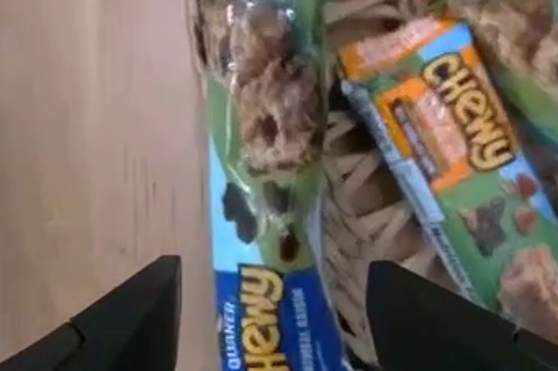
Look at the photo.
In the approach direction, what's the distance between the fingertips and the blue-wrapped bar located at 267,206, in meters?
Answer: 0.027
